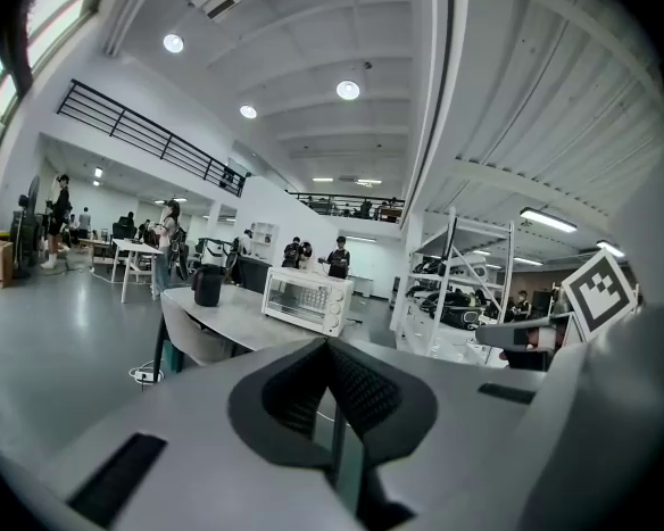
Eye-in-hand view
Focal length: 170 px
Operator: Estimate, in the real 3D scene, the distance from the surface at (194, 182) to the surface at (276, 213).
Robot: 2.646 metres
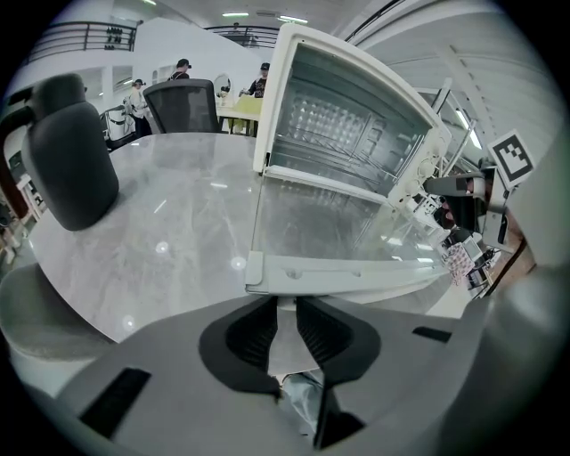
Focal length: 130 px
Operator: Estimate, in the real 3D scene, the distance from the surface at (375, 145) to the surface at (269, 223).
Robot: 0.426 metres
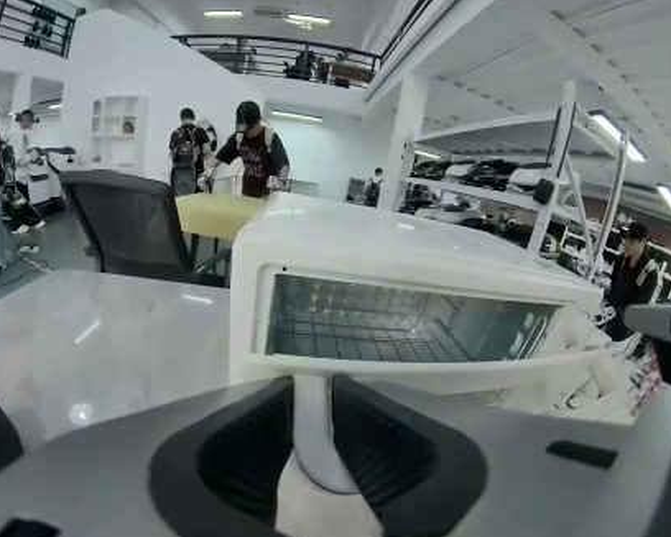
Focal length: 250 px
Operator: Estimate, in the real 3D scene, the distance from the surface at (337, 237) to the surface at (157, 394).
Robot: 0.333 metres
